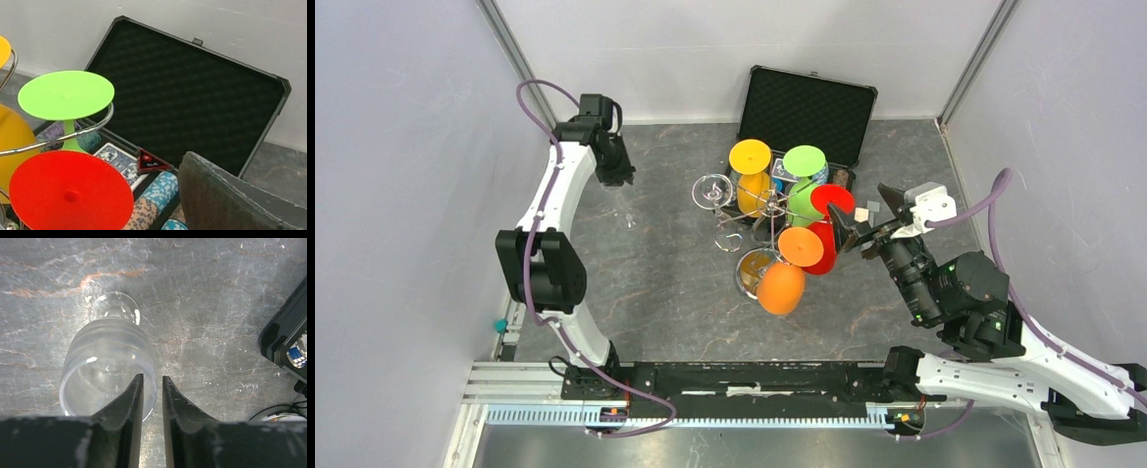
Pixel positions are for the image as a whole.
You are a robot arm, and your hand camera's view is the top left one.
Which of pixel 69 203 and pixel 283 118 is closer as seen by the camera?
pixel 69 203

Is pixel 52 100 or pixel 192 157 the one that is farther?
pixel 52 100

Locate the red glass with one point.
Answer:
[68, 194]

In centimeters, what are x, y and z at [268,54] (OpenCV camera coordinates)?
(20.1, -10.9, 74.0)

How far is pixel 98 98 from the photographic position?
290mm

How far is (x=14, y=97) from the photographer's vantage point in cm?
78.9

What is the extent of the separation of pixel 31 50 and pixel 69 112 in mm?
638

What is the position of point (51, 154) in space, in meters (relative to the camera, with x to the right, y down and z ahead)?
(-0.067, 0.026, 0.243)

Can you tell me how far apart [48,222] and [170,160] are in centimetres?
45.6

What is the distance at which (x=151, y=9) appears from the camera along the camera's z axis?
732mm

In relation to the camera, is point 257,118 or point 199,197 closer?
point 199,197

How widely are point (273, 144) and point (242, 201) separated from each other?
74.5cm

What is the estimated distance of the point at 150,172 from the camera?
61.8 cm

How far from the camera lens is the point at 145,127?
0.681 meters

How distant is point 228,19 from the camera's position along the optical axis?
28.13 inches

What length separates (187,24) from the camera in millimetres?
736

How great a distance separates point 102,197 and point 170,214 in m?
0.360

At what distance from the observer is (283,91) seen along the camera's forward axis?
0.643 m
